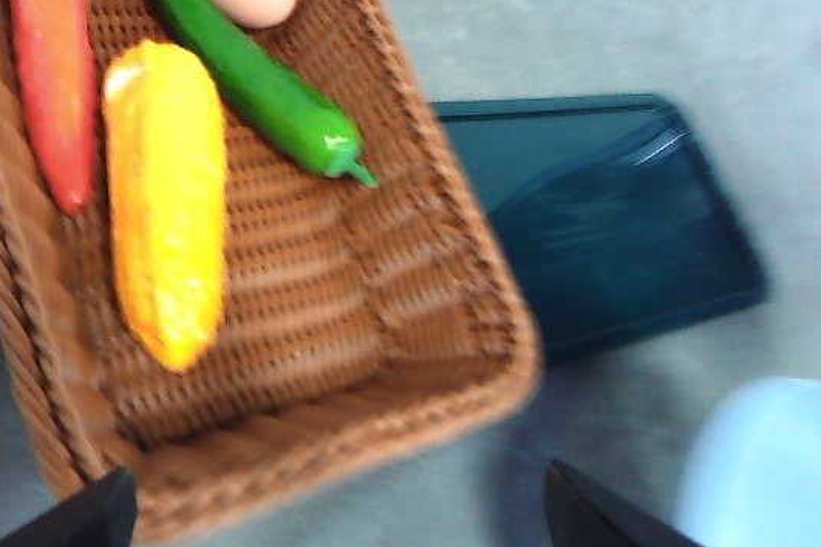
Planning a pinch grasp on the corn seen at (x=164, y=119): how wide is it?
Approximately 4.2 centimeters.

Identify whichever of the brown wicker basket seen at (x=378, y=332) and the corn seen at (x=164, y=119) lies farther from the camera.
The brown wicker basket.

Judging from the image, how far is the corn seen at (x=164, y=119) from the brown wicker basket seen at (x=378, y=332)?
Approximately 13.4 centimeters.

